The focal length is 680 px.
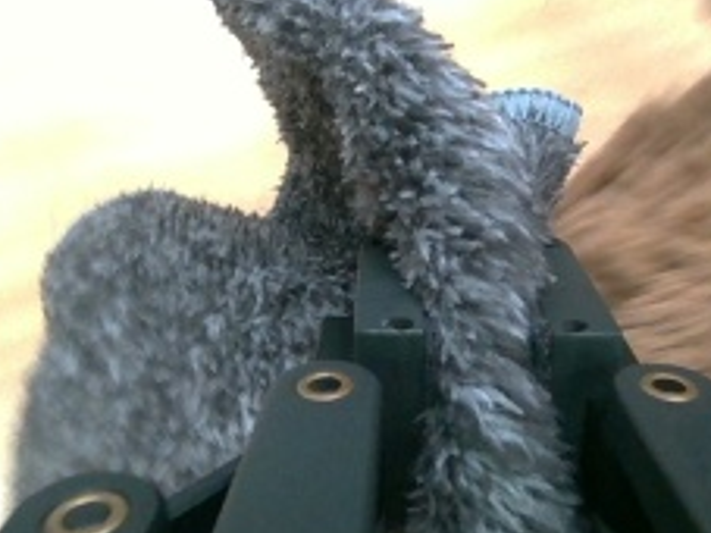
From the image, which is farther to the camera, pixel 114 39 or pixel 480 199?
pixel 114 39

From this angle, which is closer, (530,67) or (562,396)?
(562,396)

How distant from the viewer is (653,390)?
0.07 m

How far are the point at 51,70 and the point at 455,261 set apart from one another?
220 mm

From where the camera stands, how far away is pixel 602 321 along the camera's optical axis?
0.09 metres

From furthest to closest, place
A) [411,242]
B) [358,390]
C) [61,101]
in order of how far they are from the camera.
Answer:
[61,101] → [411,242] → [358,390]

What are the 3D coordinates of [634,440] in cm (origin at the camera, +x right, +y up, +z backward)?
(2.8, -1.8, -6.6)

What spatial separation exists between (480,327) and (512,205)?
20 millimetres

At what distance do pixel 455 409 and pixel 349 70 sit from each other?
0.06 m

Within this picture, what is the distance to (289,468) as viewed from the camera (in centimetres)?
6.3

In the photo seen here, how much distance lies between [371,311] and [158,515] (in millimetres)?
38

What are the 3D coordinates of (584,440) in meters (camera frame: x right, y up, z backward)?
(0.029, -0.022, -0.082)

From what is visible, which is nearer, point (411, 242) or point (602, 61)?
point (411, 242)

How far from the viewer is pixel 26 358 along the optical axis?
0.20 meters

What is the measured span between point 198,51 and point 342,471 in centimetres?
23.7

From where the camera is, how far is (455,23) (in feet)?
0.94

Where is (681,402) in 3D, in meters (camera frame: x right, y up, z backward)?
(0.035, -0.015, -0.070)

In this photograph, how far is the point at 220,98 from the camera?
0.841 feet

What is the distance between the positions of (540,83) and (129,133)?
0.16 meters

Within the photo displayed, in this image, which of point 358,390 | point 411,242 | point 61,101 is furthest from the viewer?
point 61,101

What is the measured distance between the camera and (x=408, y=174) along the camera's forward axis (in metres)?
0.10

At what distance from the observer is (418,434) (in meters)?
0.09

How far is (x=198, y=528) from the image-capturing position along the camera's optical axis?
0.235 ft
